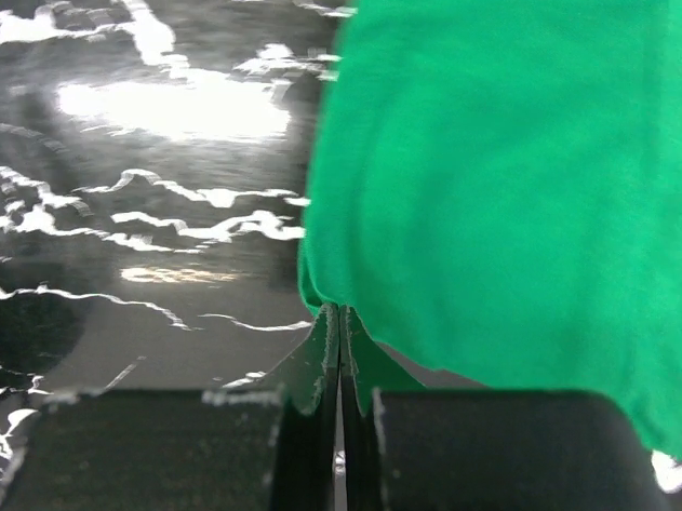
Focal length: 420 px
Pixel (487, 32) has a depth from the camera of 5.7 inches.
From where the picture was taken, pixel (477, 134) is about 6.1 inches away.
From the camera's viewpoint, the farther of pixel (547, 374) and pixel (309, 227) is pixel (547, 374).
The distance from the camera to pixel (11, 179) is 6.1 inches.
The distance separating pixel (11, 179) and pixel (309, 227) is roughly 4.3 inches.
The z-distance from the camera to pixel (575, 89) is 6.0 inches.
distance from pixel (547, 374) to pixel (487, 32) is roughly 5.7 inches
